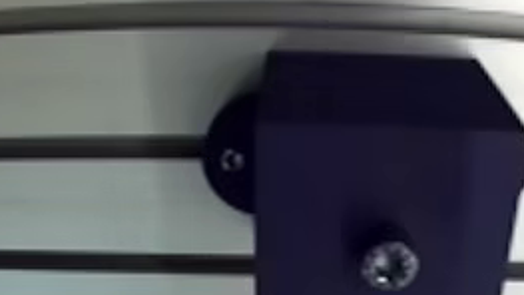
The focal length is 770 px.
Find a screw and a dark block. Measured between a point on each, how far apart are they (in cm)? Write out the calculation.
Screw: at (389, 266), depth: about 21.3 cm
Dark block: at (395, 156), depth: about 20.2 cm
Offset in the image plane: about 2.9 cm
Depth offset = 21.3 - 20.2 = 1.1 cm
Distance = sqrt(offset in the image plane^2 + depth offset^2) = sqrt(2.9^2 + 1.1^2) = 3.1 cm
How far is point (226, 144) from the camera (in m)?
0.265
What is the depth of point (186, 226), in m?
0.295
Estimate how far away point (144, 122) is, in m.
0.272
